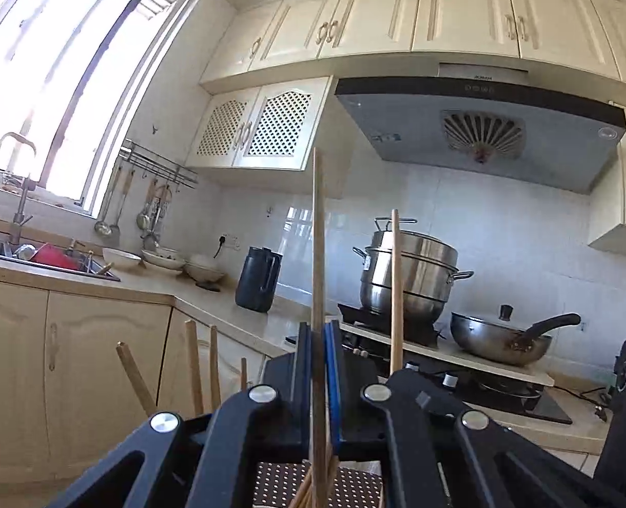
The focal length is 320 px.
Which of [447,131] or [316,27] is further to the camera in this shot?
[316,27]

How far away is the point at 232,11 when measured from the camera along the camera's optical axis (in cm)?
138.4

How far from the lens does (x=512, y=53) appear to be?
0.665 meters

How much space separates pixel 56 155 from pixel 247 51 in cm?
98.6

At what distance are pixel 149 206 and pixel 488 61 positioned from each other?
1.490 metres

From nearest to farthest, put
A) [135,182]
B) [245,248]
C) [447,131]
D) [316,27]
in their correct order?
[447,131] < [316,27] < [135,182] < [245,248]

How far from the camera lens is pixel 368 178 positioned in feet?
4.282

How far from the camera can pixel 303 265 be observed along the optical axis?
1.401 metres

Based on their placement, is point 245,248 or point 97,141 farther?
point 245,248

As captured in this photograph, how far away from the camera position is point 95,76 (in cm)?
99.2

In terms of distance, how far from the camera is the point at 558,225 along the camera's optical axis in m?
0.897

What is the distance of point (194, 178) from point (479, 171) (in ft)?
4.372

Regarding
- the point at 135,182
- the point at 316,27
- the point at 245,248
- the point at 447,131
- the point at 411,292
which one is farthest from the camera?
the point at 245,248

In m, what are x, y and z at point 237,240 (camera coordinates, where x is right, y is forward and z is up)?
(-0.392, 1.606, 0.072)

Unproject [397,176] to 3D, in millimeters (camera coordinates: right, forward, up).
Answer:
(350, 1243, 321)

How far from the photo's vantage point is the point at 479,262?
1.032 metres

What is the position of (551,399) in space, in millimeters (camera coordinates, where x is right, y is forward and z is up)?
(638, 597, -392)

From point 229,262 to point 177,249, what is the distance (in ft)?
0.920

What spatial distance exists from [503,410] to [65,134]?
173.7 centimetres

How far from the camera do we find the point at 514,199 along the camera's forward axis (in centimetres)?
99.5

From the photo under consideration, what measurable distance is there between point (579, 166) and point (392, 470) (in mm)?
1116

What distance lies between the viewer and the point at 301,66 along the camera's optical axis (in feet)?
3.587

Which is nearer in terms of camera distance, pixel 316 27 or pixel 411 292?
pixel 411 292
